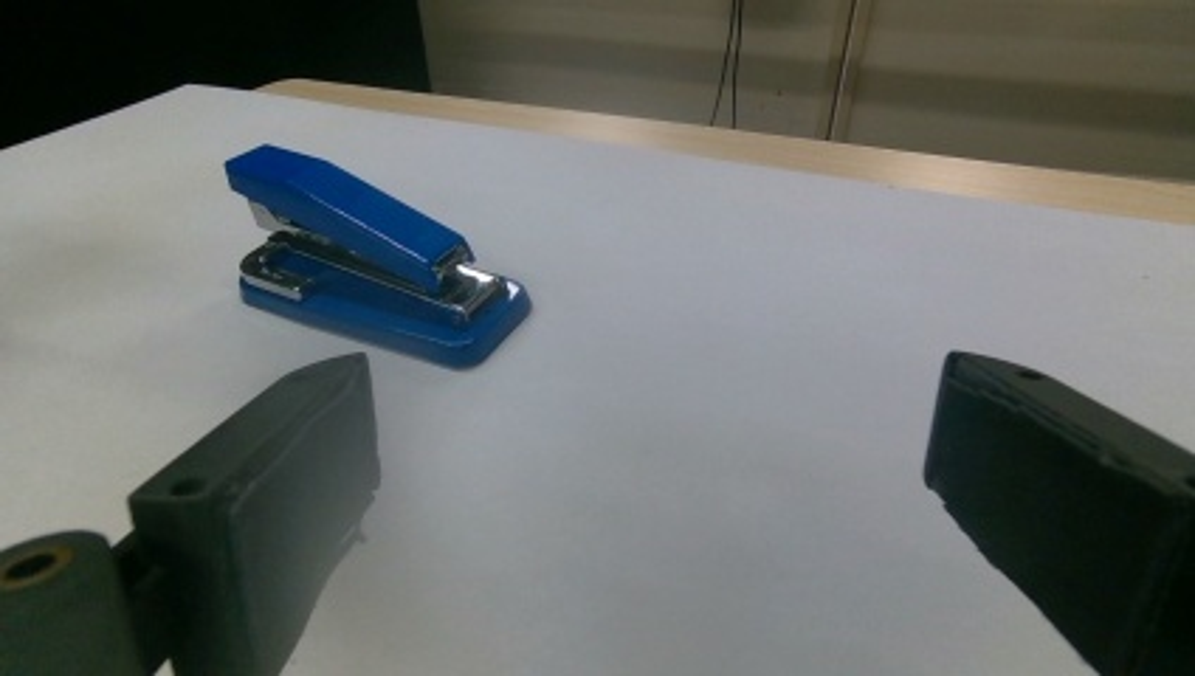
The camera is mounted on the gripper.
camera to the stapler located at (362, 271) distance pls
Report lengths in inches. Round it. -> 10
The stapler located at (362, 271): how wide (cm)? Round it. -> 6
